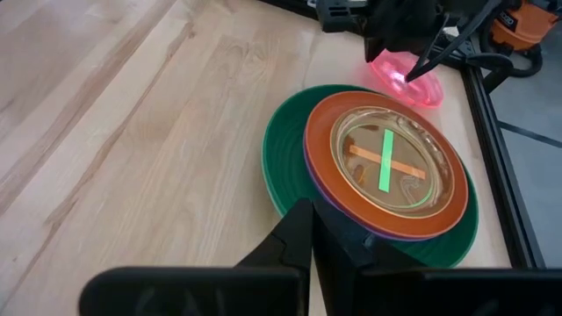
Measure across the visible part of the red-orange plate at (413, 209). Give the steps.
Real size ≈ 19.5 cm
Edge pixels: (321, 101), (449, 229)
Apparent size = √((449 − 321)² + (229 − 101)²) = 181 px
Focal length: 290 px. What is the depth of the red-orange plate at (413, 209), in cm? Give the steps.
Distance = focal length × real size ÷ apparent size = 290 × 19.5 ÷ 181 = 31.2 cm
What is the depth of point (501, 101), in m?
2.011
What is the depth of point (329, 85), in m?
0.376
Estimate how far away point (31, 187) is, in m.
0.265
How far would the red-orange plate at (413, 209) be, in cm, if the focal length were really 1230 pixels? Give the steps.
Distance = focal length × real size ÷ apparent size = 1230 × 19.5 ÷ 181 = 132.5 cm
